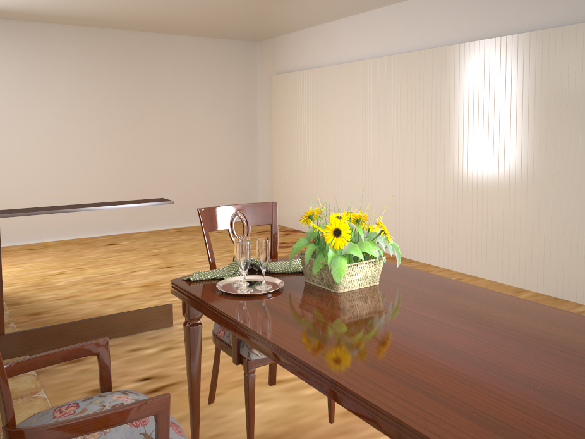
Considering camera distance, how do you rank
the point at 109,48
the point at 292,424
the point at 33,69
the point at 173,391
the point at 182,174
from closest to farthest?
1. the point at 292,424
2. the point at 173,391
3. the point at 33,69
4. the point at 109,48
5. the point at 182,174

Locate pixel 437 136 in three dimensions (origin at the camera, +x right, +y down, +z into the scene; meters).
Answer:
(1.29, -0.74, 4.91)

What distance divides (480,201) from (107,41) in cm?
460

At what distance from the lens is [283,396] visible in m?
2.68

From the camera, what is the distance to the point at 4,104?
597 centimetres

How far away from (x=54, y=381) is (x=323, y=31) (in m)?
4.77

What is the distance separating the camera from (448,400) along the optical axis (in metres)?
0.99

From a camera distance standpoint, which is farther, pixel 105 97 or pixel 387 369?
pixel 105 97

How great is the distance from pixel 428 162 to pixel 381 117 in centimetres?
76

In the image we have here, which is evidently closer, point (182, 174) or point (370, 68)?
point (370, 68)

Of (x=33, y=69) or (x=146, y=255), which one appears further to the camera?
(x=33, y=69)

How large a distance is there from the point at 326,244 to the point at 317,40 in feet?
17.1

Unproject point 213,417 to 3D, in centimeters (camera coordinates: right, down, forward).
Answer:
(-34, 85, 249)

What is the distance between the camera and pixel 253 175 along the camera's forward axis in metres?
7.75

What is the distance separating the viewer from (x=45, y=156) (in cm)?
627

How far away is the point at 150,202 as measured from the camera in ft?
11.1

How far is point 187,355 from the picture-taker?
179 cm

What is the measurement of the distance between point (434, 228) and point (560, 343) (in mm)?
3890

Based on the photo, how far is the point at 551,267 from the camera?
4.14 meters

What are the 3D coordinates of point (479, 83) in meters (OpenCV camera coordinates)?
(1.53, -1.10, 4.47)

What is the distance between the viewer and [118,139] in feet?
21.9

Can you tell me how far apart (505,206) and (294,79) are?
3.27 meters

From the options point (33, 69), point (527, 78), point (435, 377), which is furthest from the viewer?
point (33, 69)
